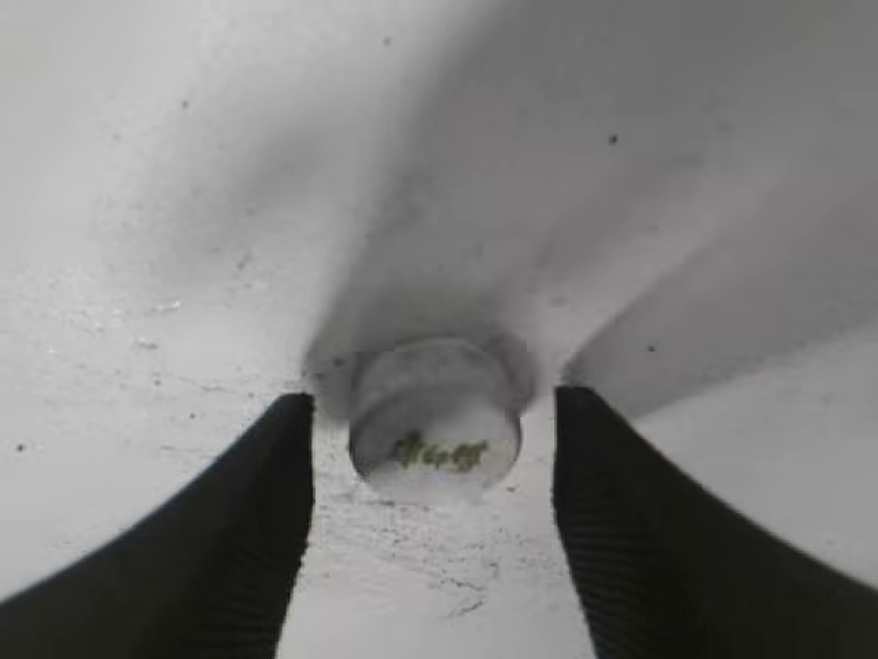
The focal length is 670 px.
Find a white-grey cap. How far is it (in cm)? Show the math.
Pixel: (435, 437)
Endpoints: (347, 420), (520, 420)
Size in the image = 520 - 347 = 173 px
Physical size ≈ 2.8 cm
Distance = focal length * physical size / size in the image = 670 * 2.8 / 173 = 10.8 cm
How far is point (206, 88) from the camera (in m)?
0.090
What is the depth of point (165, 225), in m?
0.104
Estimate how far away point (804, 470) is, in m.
0.125
